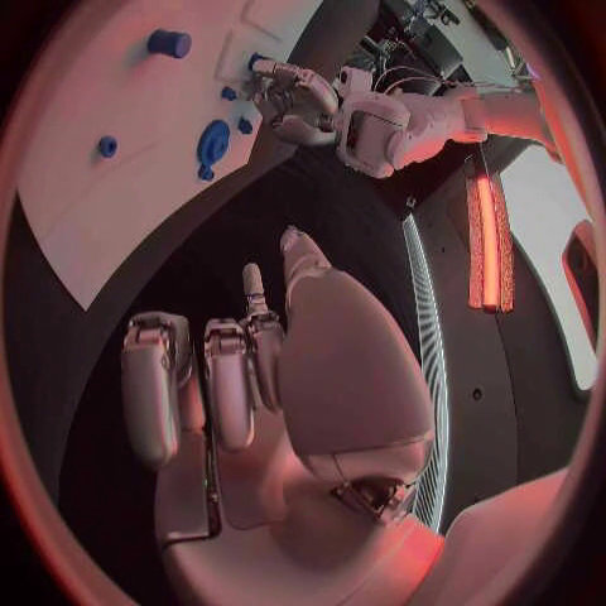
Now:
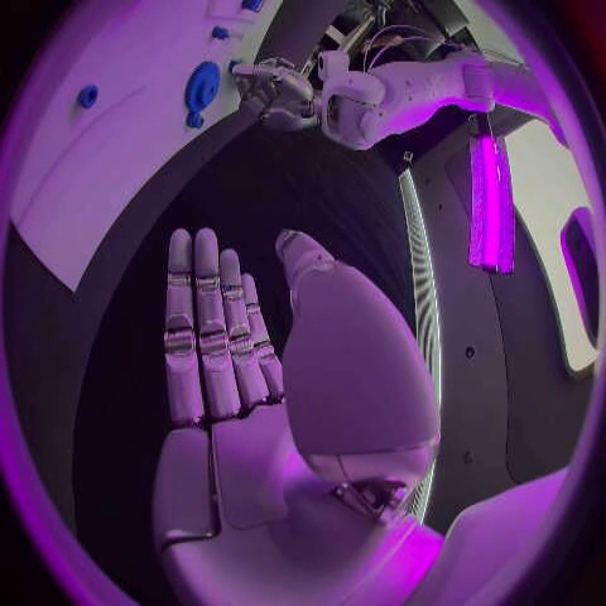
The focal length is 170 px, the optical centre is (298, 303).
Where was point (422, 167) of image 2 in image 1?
[424, 212]
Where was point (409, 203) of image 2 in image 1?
[413, 249]
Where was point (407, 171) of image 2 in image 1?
[410, 217]
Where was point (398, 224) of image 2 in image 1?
[402, 270]
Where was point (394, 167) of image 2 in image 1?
[398, 214]
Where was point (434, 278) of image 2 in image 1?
[439, 320]
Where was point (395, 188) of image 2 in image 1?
[399, 235]
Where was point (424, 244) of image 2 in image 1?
[429, 288]
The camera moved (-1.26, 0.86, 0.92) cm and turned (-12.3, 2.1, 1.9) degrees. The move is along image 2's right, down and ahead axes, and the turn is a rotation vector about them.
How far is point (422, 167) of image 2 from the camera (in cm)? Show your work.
In image 1: (424, 212)
Lens distortion: too large to triangulate
Estimated depth: about 188.6 cm
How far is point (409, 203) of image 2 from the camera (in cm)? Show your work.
In image 1: (413, 249)
Lens distortion: too large to triangulate
Estimated depth: about 187.8 cm
